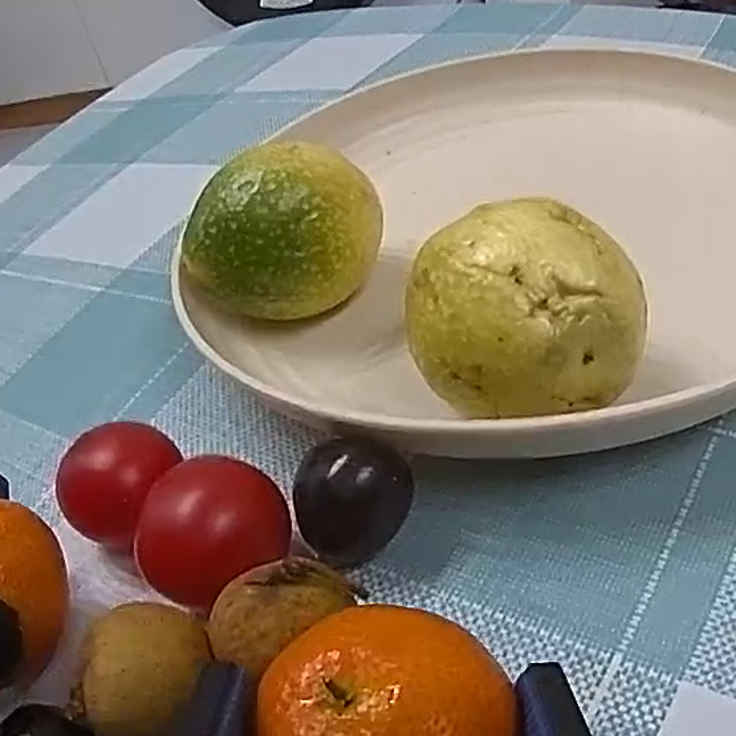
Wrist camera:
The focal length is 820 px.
Compared with the yellow guava, which side edge of the frame is the green-yellow fruit at pixel 284,231 farther from, right or left? -> right
From the camera's view, the space between the green-yellow fruit at pixel 284,231 and the yellow guava lies on which side of the green-yellow fruit at pixel 284,231, left or right? -> right
